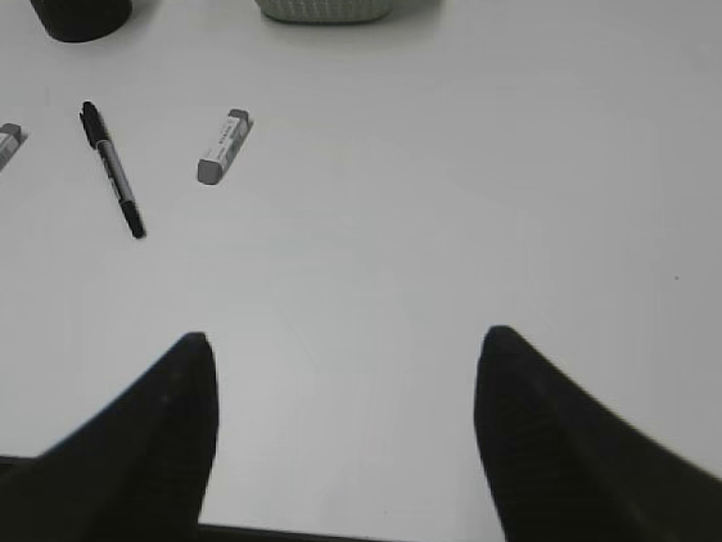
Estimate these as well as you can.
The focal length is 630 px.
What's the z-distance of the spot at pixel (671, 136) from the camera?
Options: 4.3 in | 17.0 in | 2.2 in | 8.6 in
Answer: 17.0 in
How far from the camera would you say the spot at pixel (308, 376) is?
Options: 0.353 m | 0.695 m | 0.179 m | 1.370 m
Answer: 0.353 m
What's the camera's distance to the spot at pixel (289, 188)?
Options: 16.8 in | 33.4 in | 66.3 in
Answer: 16.8 in
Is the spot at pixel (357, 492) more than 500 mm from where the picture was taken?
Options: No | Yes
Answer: No
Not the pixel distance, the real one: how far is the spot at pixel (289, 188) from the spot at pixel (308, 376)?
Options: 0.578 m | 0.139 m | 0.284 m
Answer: 0.139 m
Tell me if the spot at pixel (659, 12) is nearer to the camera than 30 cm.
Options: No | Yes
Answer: No
